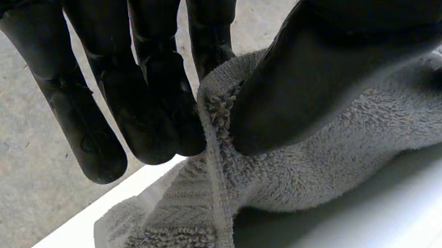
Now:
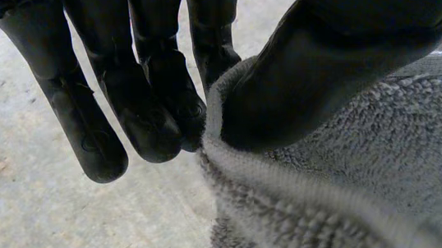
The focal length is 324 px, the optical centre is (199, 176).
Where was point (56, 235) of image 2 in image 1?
out of view
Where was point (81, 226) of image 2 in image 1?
[24, 87]
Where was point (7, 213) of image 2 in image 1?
out of view
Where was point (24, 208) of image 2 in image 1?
out of view
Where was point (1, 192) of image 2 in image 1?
out of view
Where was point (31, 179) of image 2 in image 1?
out of view
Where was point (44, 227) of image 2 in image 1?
out of view
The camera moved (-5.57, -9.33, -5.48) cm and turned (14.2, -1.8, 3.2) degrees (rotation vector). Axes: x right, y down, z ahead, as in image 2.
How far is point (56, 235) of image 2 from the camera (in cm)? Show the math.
Match in image 1: out of view, so can't triangulate
Depth ≈ 61.2 cm
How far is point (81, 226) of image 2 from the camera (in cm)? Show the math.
Match in image 1: (24, 87)
Lens distortion: small
Without the rotation = (24, 87) rotated by (-14.2, 1.8, -3.2) degrees = (40, 179)
Disparity in y = 179 - 226 = -47 px
Pixels from centre = 179 - 176 = 3 px
Depth = (focal length × move down - pixels from centre × move ahead) / disparity = (324 × (-9.33) - 3 × (-5.48)) / (-47) = (-3022.92 - (-16.44)) / (-47) = -3006.48 / (-47) = 64.0 cm
